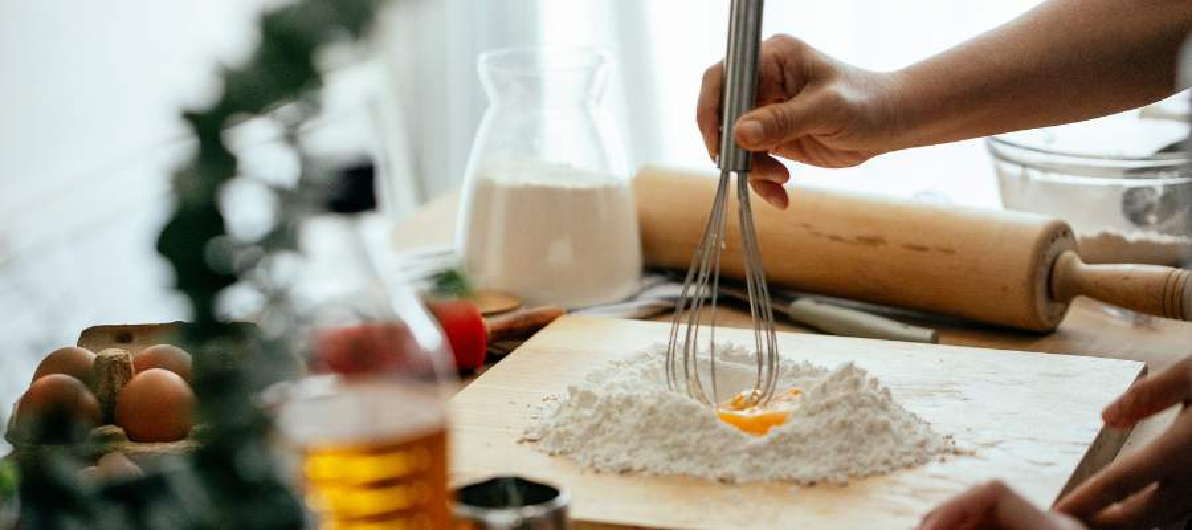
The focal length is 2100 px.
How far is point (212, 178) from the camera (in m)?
0.89
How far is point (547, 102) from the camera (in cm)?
184.1
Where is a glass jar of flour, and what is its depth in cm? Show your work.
Position in the image: (548, 183)
Edge pixels: (535, 51), (562, 305)
Size in pixels = √((562 − 535)² + (305 − 51)²) = 255 px
Actual size ≈ 22.5 cm
Distance from the camera = focal length × actual size / size in pixels = 2100 × 22.5 / 255 = 185.3 cm
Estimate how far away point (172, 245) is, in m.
0.89
